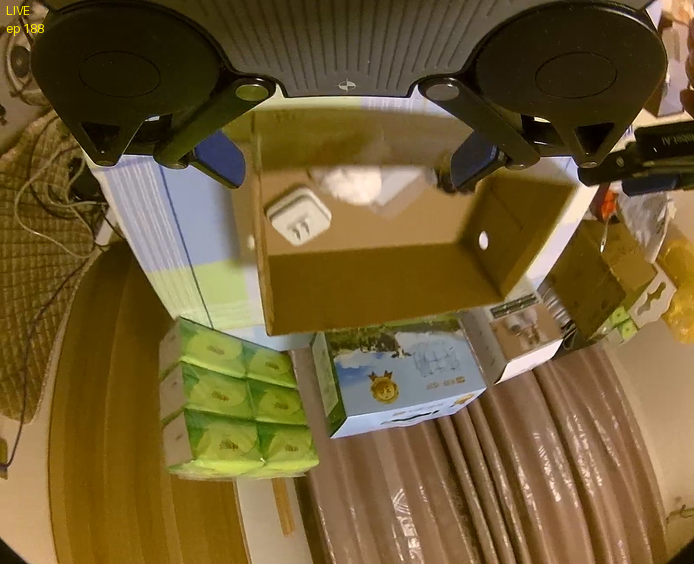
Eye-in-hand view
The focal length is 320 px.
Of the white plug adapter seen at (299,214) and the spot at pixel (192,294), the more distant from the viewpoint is the spot at pixel (192,294).
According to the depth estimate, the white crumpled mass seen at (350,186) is 327 mm from the camera.
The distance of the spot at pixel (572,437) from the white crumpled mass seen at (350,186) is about 1604 mm.
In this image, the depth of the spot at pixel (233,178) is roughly 112 mm.
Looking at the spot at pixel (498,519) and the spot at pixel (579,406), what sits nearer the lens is the spot at pixel (498,519).
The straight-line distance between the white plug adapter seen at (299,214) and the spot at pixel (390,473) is 1180 mm.
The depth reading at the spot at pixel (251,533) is 422 mm.
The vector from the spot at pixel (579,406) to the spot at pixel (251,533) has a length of 1628 mm.
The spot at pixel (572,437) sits 1109 mm from the camera.
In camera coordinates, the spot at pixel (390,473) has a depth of 1096 mm.
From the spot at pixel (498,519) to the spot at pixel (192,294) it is 1403 mm.
